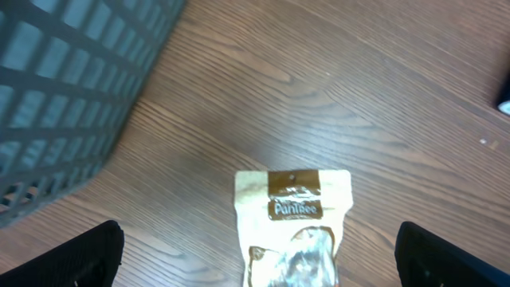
To move the grey plastic basket @ (x=82, y=45) away from the middle of the image, do I slide it left or right?
A) left
B) right
A
If this image were projected onto a see-through screen, is the grey plastic basket @ (x=82, y=45) on the right or left for viewers behind the screen?
A) left
B) right
B
